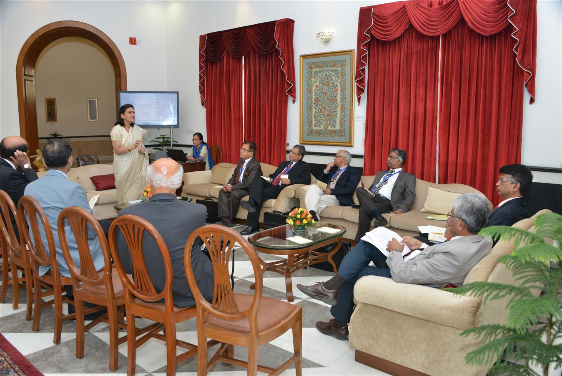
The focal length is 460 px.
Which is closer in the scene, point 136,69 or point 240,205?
point 240,205

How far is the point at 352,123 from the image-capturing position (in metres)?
6.62

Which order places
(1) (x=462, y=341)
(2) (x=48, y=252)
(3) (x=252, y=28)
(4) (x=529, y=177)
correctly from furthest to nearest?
1. (3) (x=252, y=28)
2. (4) (x=529, y=177)
3. (2) (x=48, y=252)
4. (1) (x=462, y=341)

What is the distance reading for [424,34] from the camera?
574 cm

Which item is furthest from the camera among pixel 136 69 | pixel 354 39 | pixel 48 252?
pixel 136 69

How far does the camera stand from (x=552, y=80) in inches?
197

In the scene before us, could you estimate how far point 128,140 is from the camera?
6.05 m

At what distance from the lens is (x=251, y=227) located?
21.0 feet

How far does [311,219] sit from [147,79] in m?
6.28

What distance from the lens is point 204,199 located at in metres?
7.30

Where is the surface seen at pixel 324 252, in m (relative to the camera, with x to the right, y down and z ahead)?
(0.44, 0.65, 4.63)

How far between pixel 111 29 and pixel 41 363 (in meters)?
7.36

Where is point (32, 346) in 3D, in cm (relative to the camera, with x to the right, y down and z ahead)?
(-167, 106, 309)

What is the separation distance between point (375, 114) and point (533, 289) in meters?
3.55

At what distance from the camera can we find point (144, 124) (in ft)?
29.0

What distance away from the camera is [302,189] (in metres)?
6.09

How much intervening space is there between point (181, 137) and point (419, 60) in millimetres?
5259

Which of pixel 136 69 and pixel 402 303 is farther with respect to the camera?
pixel 136 69

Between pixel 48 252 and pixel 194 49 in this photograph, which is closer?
pixel 48 252

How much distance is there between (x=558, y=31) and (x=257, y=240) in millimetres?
3941

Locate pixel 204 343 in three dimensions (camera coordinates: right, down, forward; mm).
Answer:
(-405, 820, 2434)

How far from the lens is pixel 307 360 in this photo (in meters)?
2.93

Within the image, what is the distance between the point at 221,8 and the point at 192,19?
80 centimetres
